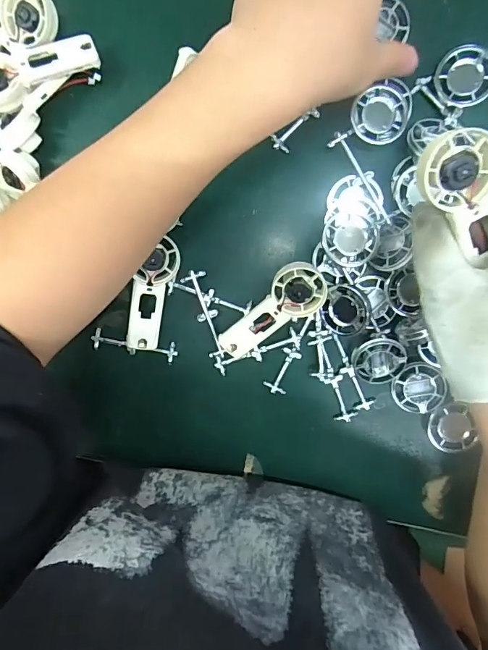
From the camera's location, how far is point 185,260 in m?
0.337

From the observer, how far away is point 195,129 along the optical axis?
0.211 meters

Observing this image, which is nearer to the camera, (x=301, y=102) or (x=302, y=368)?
(x=301, y=102)

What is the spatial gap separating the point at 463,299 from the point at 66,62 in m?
0.306

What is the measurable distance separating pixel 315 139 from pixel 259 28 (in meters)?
0.117

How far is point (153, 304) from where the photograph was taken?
33.0 cm

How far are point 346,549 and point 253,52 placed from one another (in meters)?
0.299

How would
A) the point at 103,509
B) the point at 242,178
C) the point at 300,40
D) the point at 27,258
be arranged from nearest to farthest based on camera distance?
the point at 300,40 < the point at 27,258 < the point at 103,509 < the point at 242,178

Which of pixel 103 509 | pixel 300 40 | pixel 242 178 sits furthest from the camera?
pixel 242 178

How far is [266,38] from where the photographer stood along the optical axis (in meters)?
0.205

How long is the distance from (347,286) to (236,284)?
0.281ft

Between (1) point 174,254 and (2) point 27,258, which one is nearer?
(2) point 27,258

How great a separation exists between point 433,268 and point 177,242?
0.187 metres

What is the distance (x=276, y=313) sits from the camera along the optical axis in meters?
0.314

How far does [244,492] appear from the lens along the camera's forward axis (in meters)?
0.314

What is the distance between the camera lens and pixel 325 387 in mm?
340

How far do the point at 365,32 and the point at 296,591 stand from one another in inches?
12.34

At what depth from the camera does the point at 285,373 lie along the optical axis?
341 mm

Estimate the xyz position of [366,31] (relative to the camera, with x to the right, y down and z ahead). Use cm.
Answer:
(6.5, -15.7, 23.0)

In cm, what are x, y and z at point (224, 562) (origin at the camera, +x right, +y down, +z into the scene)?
(-1.3, 15.3, 27.7)

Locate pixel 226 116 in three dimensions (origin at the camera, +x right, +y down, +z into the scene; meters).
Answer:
(-0.008, -0.102, 0.210)

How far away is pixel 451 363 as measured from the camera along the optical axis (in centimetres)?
23.4

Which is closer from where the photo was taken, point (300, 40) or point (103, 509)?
point (300, 40)
